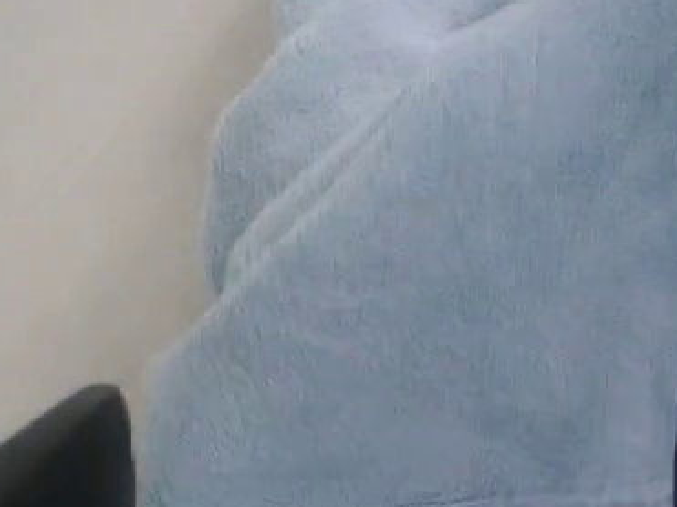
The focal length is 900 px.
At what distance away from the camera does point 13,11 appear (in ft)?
1.221

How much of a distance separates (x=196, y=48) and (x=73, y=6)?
0.055 m

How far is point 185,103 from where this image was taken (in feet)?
1.140

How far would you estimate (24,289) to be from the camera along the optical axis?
334 mm

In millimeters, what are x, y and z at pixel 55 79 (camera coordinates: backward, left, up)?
(-362, 110, 68)

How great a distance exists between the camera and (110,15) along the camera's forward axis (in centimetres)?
36.2

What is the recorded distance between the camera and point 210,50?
0.349 meters

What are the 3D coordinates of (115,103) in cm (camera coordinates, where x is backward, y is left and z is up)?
(-35.4, 8.5, 5.8)

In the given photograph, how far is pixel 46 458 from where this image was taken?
94mm

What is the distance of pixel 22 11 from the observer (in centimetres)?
37.1

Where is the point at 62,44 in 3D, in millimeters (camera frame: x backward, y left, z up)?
(-364, 108, 82)

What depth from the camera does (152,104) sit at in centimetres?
35.1

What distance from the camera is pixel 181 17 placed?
354mm
